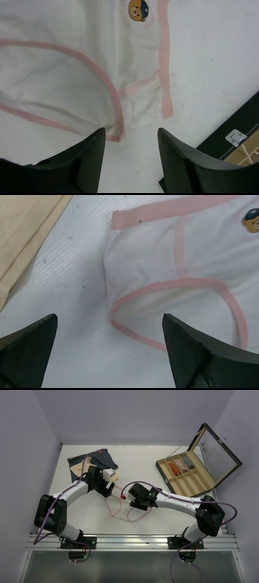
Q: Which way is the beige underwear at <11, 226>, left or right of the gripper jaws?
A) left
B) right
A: A
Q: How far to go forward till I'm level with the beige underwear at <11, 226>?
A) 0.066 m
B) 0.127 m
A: A
